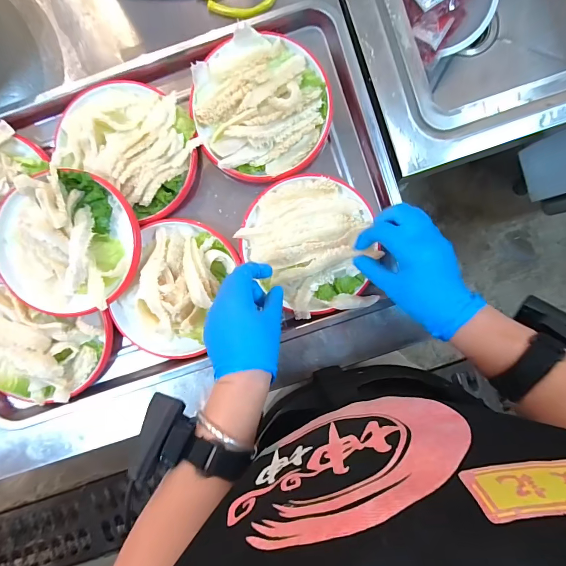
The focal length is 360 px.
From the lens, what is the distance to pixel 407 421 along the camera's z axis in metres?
0.241

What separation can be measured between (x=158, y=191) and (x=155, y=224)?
41mm

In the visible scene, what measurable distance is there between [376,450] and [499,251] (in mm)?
1212

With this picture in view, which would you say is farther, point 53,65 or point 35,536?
point 35,536

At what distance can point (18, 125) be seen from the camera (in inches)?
17.60

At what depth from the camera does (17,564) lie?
4.154 ft

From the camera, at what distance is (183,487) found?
0.297m

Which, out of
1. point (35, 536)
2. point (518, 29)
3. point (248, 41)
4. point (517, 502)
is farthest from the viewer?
point (35, 536)

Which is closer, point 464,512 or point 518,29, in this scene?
point 464,512

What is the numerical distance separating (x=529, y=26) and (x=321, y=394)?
78.7cm

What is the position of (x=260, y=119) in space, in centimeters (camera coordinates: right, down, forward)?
(-2.7, -19.9, 43.2)

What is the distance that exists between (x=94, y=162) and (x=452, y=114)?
466 mm

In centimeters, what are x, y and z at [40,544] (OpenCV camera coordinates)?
(-88.2, 95.3, 129.3)

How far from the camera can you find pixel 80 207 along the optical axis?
427 millimetres

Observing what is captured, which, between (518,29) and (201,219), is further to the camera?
(518,29)

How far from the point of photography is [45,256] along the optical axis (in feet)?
1.334

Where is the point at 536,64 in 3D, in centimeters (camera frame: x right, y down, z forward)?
(47.0, -40.5, 65.8)

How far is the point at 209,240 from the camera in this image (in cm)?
44.3

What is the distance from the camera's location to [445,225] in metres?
1.206

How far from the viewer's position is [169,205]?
0.444 metres

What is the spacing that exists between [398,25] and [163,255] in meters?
0.424

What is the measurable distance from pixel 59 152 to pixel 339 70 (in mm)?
364

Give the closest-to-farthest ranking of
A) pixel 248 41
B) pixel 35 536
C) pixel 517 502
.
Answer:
pixel 517 502 < pixel 248 41 < pixel 35 536
